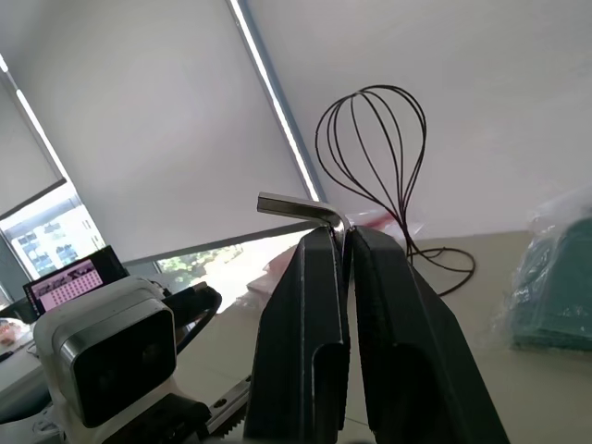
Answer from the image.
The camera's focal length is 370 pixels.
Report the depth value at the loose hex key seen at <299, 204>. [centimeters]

Approx. 10.3 centimeters.

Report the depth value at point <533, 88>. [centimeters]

Approx. 55.2 centimeters.

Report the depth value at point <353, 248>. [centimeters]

Approx. 8.9 centimeters.

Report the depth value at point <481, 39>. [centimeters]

Approx. 55.8 centimeters.

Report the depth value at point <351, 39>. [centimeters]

Approx. 68.7 centimeters.

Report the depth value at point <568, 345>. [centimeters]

Approx. 32.3 centimeters.

